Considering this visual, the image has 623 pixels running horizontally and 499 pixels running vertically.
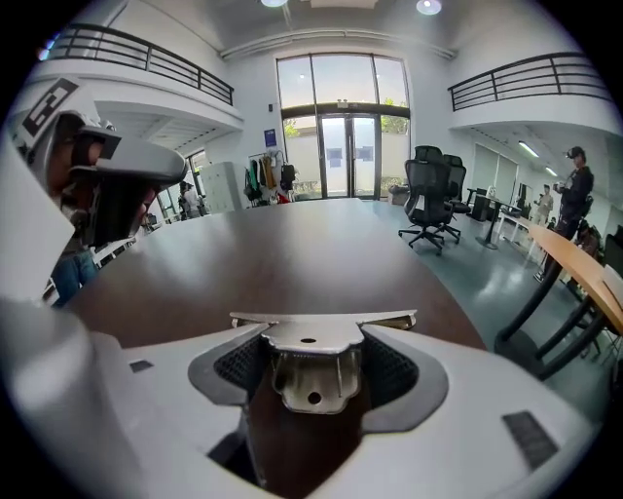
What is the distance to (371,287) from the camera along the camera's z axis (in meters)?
0.19

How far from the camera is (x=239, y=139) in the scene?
9.982 feet

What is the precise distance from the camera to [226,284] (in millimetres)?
216

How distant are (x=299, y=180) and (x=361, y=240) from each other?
4224mm

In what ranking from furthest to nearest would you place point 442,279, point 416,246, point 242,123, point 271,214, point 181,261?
1. point 242,123
2. point 416,246
3. point 442,279
4. point 271,214
5. point 181,261

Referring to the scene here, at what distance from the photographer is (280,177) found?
3.47m

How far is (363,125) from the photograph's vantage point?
9.914ft

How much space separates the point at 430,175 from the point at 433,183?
83 millimetres

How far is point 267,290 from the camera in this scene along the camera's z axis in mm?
200

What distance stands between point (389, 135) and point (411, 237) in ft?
10.65

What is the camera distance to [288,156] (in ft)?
11.78

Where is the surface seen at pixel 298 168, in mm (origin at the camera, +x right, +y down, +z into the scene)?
(-481, -2374, 3758)

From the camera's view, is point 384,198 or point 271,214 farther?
point 384,198

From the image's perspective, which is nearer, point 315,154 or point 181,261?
point 181,261

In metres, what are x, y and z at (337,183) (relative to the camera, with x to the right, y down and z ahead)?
(0.628, -1.977, 3.943)

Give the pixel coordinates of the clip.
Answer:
[310, 344]

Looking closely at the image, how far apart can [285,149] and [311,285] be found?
4348mm

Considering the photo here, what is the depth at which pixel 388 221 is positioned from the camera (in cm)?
248.1
